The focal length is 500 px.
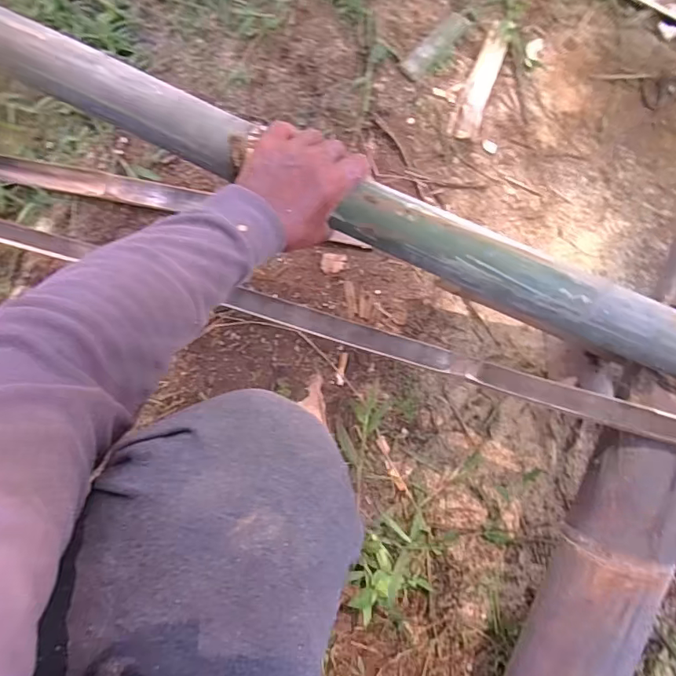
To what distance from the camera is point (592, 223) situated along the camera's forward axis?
703mm

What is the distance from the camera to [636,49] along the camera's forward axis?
0.78 m

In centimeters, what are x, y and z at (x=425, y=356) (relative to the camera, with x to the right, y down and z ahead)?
(9.1, 1.8, 51.2)

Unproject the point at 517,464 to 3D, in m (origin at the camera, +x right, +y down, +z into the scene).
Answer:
(0.223, 0.157, 0.617)

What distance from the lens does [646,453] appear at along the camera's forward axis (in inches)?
17.86

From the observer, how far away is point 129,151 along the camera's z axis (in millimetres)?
723

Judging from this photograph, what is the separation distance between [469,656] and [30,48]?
2.565ft

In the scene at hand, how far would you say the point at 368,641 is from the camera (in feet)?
1.87

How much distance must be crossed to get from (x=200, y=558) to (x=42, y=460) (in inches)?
3.02

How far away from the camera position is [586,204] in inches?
27.96

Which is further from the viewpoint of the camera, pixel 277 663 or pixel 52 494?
pixel 277 663

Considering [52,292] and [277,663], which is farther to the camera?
[52,292]

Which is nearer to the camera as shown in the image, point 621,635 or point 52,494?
point 52,494

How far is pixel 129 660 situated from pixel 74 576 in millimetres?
49

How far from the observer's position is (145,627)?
22.2cm

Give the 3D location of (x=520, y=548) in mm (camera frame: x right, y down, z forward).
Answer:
(217, 249, 590)

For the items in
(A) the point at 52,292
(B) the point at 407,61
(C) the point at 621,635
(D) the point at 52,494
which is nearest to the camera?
(D) the point at 52,494

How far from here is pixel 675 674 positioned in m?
0.55

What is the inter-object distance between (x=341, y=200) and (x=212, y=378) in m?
0.31

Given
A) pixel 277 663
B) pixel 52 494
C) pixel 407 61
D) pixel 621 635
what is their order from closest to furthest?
1. pixel 52 494
2. pixel 277 663
3. pixel 621 635
4. pixel 407 61

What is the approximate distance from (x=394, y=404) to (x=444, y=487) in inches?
4.62

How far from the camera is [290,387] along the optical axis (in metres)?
0.64

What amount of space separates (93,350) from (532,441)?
20.72 inches
